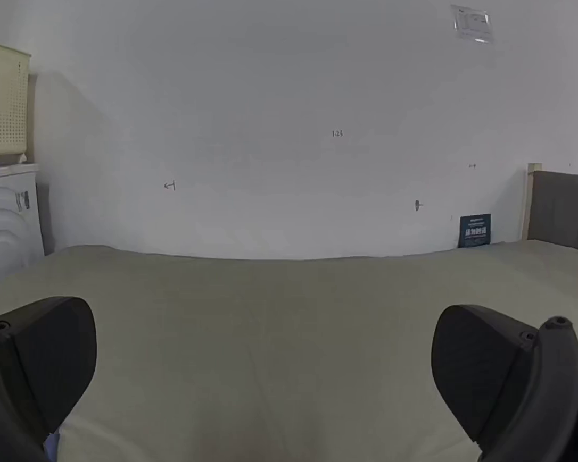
How far is the spot at (357, 158) away from the spot at (282, 293), in meters?
About 0.582 m, straight-line.
What's the range from the camera to the spot at (282, 293), in meters?
Estimated at 0.861 m.
What is the depth value of the spot at (357, 158), in meters?
The camera is 1.105 m from the spot at (357, 158).
What is the true 3D distance from the spot at (435, 30) to the spot at (136, 140), in meters?
1.328 m or so.
In three-dimensional space, how far apart are the spot at (505, 129) and the spot at (92, 243), in meters?
About 1.928 m apart.
Estimate depth: the spot at (435, 30). Report lengths in meters.
0.975 m from the camera.
